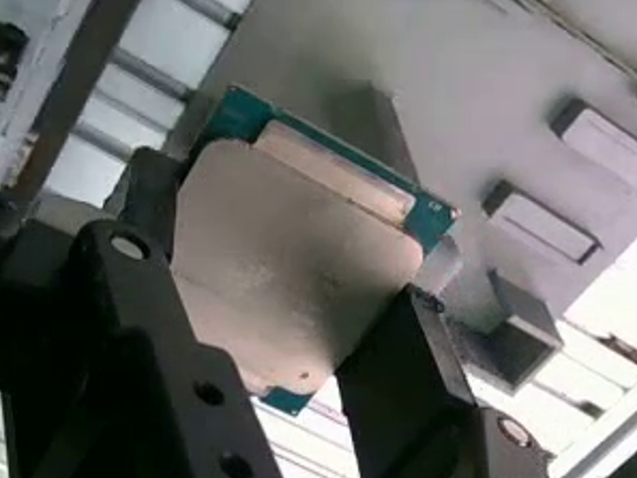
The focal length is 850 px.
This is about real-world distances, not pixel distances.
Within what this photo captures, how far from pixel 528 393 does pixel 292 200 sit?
0.38 m

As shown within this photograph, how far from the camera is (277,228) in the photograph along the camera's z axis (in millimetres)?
140

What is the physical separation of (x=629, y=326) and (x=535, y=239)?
3.62 inches

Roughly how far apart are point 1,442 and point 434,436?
416 mm

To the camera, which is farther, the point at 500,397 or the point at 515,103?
the point at 500,397

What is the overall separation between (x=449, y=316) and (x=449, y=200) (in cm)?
6.7

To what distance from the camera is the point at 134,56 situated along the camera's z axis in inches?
14.91

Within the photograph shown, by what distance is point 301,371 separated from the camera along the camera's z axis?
15.4cm

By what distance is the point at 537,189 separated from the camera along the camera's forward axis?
16.38 inches

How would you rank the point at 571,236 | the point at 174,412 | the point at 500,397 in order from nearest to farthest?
1. the point at 174,412
2. the point at 571,236
3. the point at 500,397

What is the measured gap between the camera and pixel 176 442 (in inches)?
2.94

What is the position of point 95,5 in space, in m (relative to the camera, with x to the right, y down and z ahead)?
(-0.092, -0.097, 0.350)

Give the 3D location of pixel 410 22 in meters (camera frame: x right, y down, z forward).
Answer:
(0.038, -0.092, 0.376)

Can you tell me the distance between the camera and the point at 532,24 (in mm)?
380

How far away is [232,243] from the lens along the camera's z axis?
0.460ft

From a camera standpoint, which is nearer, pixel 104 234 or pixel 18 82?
pixel 104 234

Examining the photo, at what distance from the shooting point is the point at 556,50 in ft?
1.27

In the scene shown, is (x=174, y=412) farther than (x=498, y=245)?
No

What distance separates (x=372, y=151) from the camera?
1.123 feet

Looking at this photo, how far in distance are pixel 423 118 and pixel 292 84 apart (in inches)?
2.42

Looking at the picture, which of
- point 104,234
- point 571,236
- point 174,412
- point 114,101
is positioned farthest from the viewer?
point 571,236

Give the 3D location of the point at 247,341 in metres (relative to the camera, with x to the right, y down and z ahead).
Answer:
(-0.013, 0.018, 0.150)

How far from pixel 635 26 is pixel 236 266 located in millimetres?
298
